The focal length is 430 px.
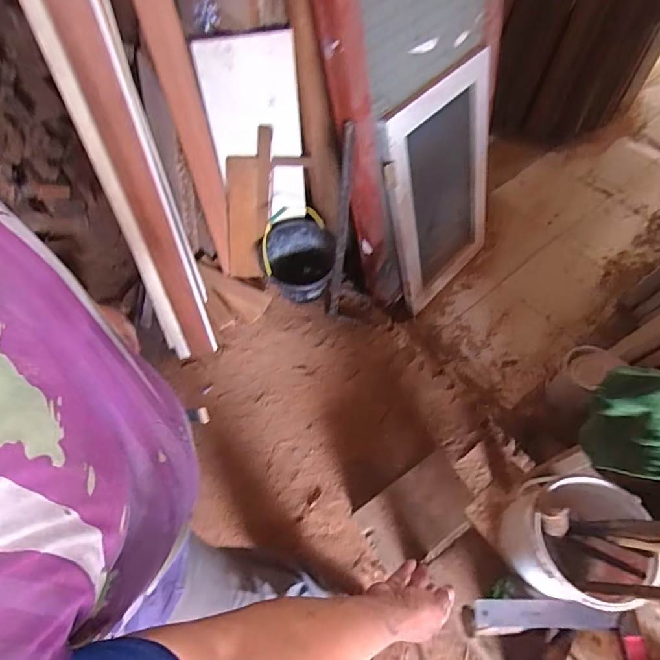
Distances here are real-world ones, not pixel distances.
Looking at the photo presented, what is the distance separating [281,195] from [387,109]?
490mm

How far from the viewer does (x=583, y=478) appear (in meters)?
0.711

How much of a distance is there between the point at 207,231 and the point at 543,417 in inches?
56.72

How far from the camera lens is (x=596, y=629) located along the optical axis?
75.2 cm

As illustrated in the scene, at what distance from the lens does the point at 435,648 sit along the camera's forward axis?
1.113 meters

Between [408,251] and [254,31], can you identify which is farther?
[408,251]

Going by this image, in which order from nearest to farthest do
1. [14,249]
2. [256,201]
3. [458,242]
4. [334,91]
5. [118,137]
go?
[14,249]
[118,137]
[334,91]
[256,201]
[458,242]

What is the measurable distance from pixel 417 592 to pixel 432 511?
59.2 cm

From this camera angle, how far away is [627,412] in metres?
0.619

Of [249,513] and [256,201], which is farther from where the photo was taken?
[256,201]

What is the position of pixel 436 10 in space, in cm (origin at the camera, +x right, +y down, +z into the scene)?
(30.6, -91.9, 124.9)

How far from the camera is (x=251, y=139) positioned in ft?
4.631

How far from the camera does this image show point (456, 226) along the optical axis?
1915mm

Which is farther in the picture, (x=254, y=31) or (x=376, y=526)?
(x=254, y=31)

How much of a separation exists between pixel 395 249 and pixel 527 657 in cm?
126.1

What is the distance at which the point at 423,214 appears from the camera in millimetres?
1923

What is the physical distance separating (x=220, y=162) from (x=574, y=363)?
138.9cm

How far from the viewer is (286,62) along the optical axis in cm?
128.6

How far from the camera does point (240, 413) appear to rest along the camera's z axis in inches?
58.89

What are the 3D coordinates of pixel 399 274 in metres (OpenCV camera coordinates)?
(0.275, -0.221, 1.733)

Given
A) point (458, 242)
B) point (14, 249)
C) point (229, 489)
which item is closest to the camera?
point (14, 249)

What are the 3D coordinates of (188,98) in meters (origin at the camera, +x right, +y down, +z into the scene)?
(-0.428, -0.701, 1.318)

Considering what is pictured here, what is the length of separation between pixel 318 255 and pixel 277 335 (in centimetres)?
35.9
